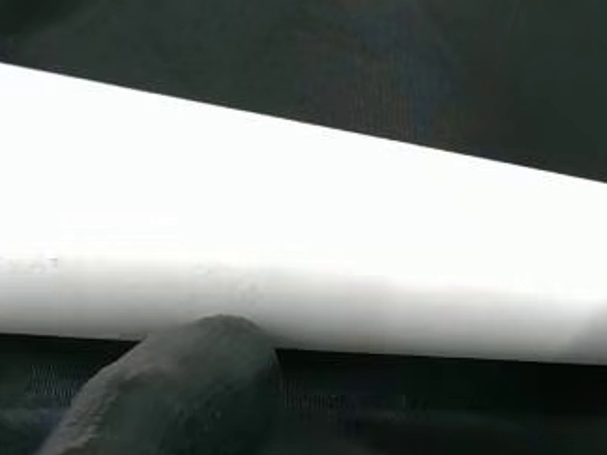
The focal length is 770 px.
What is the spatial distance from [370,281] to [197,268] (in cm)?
2.5

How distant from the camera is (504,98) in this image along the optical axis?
0.201 metres

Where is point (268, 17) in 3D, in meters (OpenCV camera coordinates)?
(-0.008, -0.050, 0.194)

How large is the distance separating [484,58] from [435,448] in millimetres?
120

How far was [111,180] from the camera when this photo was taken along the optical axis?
0.362 feet

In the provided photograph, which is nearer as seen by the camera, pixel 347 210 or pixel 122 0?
pixel 347 210

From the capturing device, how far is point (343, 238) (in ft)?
0.370

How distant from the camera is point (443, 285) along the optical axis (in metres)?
0.115

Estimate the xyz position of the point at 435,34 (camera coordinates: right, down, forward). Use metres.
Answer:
(0.036, -0.052, 0.210)

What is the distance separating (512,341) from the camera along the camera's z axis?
119 mm

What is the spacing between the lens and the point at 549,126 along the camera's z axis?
19.9 cm

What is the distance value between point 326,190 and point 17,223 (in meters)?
0.042

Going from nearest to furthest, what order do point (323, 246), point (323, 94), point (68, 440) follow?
point (68, 440) < point (323, 246) < point (323, 94)

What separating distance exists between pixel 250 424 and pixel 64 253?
0.036m

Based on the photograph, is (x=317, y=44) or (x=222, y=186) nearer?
(x=222, y=186)

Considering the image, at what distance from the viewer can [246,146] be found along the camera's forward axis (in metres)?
0.119

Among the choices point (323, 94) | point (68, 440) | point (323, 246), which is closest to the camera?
point (68, 440)

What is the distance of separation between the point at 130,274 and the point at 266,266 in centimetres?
1.9

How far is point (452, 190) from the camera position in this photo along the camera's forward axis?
12.2cm

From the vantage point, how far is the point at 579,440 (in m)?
0.135

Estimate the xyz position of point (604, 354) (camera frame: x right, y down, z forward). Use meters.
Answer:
(0.051, 0.021, 0.122)

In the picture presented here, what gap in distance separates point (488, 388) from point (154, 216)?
0.226 feet
